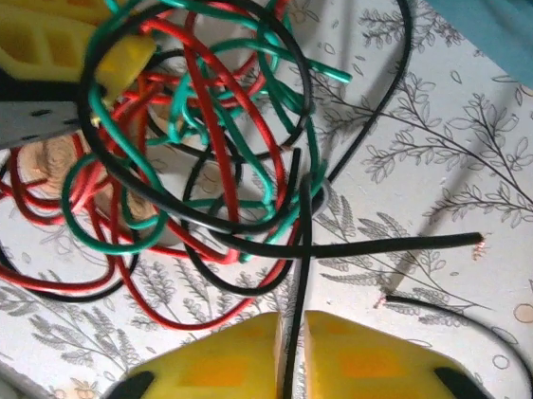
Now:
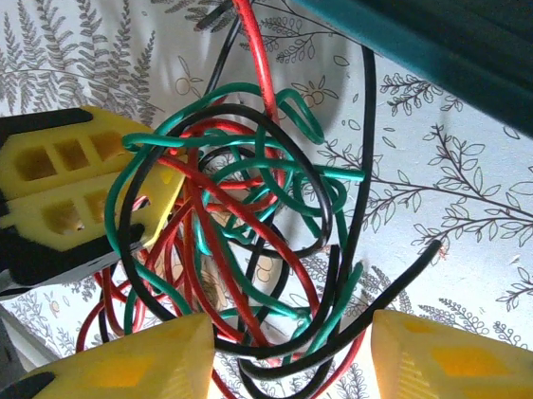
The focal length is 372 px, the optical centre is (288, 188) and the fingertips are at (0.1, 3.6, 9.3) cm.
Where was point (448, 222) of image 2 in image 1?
[396, 146]
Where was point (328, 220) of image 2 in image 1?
[307, 107]
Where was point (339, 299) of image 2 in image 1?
[302, 191]
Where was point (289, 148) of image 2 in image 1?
[286, 38]
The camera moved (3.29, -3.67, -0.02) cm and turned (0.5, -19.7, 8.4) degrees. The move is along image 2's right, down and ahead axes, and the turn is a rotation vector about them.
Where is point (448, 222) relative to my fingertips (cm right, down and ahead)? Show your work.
In image 1: (396, 146)
Lens distortion: small
Corrected for the turn = (396, 146) rotated by (-0.5, 19.7, -8.4) degrees = (547, 113)
Parallax in y = 113 - 222 = -109 px
Pixels from centre = 113 - 188 = -75 px
Depth = (focal length * move down - pixels from centre * move ahead) / parallax = (372 * (-3.67) - (-75) * (-0.02)) / (-109) = (-1365.24 - 1.5) / (-109) = -1366.74 / (-109) = 12.5 cm
Right of the camera = (x - centre x) * depth / focal length = (448 - 288) * 12.5 / 372 = 5.4 cm
Down from the camera = (y - centre y) * depth / focal length = (222 - 188) * 12.5 / 372 = 1.1 cm
From the fingertips = (right, down, depth) - fingertips = (5.4, 1.1, 12.5) - (0.1, 3.6, 9.3) = (5.3, -2.5, 3.2) cm
Between the fingers? no
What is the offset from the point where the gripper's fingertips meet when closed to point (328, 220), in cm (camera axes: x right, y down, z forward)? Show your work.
In image 1: (307, 107)
Lens distortion: small
Corrected for the turn = (307, 107) rotated by (-0.5, 19.7, -8.4) degrees = (429, 92)
Parallax in y = 92 - 220 = -128 px
Pixels from centre = 92 - 188 = -96 px
Depth = (focal length * move down - pixels from centre * move ahead) / parallax = (372 * (-3.67) - (-96) * (-0.02)) / (-128) = (-1365.24 - 1.92) / (-128) = -1367.16 / (-128) = 10.7 cm
Right of the camera = (x - centre x) * depth / focal length = (328 - 288) * 10.7 / 372 = 1.2 cm
Down from the camera = (y - centre y) * depth / focal length = (220 - 188) * 10.7 / 372 = 0.9 cm
From the fingertips = (right, down, depth) - fingertips = (1.2, 0.9, 10.7) - (0.1, 3.6, 9.3) = (1.1, -2.7, 1.4) cm
Between the fingers? no
